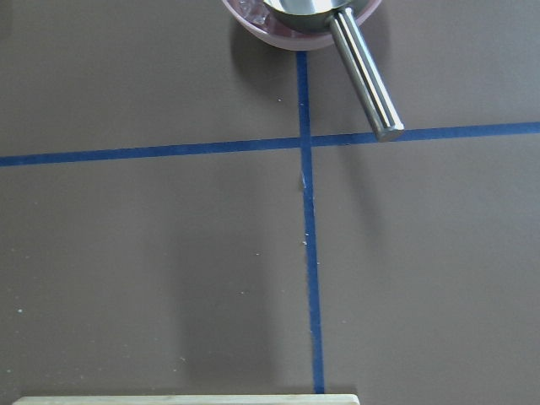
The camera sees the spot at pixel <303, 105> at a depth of 0.367 m.
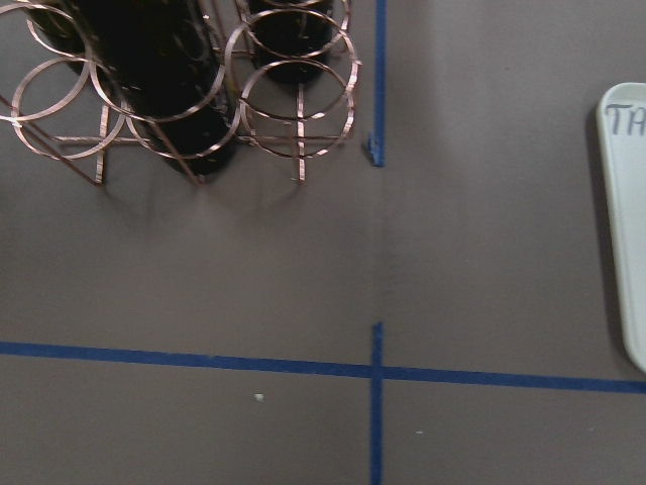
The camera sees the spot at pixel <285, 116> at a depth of 0.424 m.
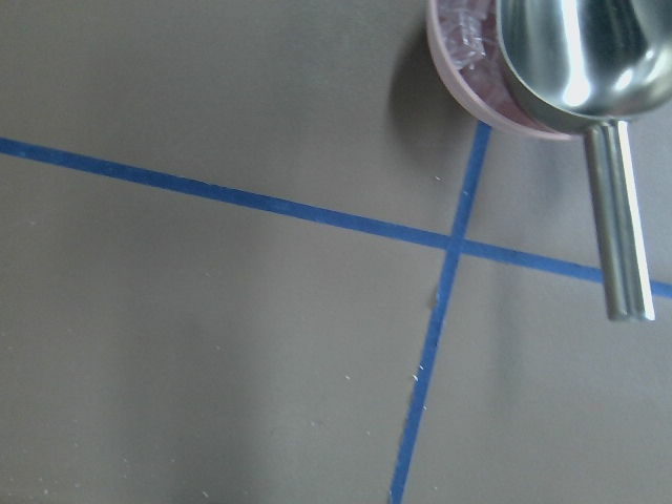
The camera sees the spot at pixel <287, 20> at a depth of 0.313 m.
